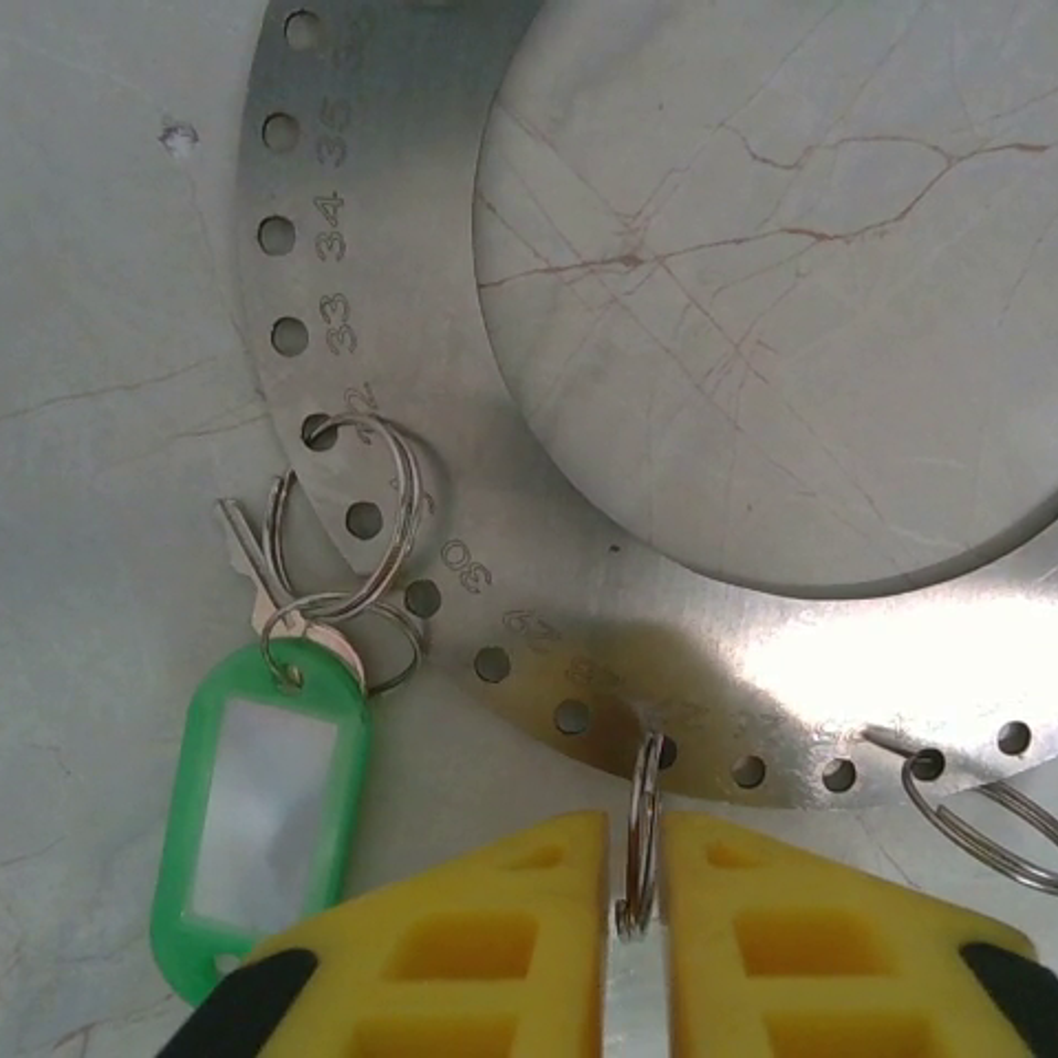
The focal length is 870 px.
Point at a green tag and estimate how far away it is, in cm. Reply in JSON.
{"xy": [270, 776], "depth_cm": 10.2}
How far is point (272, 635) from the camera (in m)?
0.103
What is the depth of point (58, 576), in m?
0.102
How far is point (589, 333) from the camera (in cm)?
10.2
